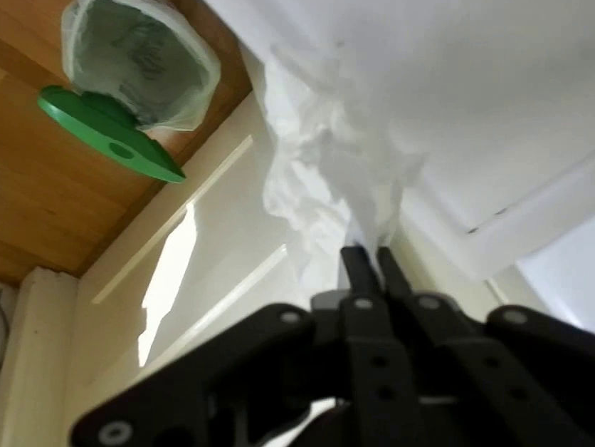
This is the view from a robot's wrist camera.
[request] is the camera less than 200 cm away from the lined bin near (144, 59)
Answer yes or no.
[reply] Yes.
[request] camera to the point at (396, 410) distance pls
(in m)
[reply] 0.084 m.
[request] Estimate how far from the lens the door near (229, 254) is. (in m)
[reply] 1.045 m.
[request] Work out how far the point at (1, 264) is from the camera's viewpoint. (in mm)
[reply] 1466 mm.
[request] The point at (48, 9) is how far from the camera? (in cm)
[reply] 104.8 cm.
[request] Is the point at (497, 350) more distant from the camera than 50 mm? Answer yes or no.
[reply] Yes.
